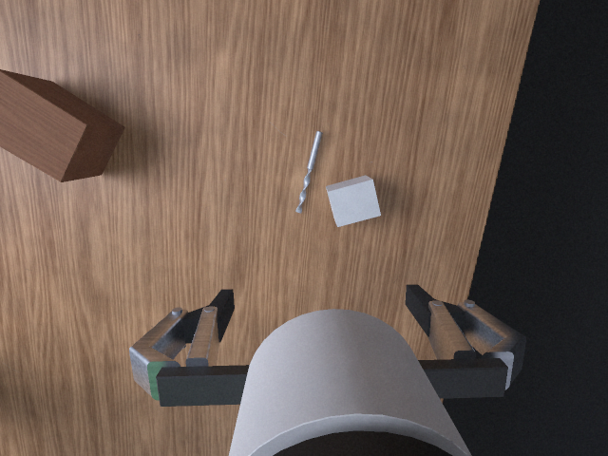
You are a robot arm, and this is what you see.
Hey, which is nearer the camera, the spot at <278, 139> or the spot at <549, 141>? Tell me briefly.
The spot at <278, 139> is closer to the camera.
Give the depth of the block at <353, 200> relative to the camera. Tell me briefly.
Roughly 0.298 m from the viewpoint.
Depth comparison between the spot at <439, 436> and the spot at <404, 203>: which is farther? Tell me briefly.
Farther: the spot at <404, 203>
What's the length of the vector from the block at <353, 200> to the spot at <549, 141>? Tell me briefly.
It's about 0.632 m.
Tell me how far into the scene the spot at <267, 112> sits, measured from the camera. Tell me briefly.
It's about 0.311 m away.
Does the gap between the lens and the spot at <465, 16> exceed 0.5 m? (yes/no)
no
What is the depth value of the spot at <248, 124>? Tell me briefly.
About 0.314 m.
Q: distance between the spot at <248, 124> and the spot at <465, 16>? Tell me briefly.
Estimated: 0.217 m.
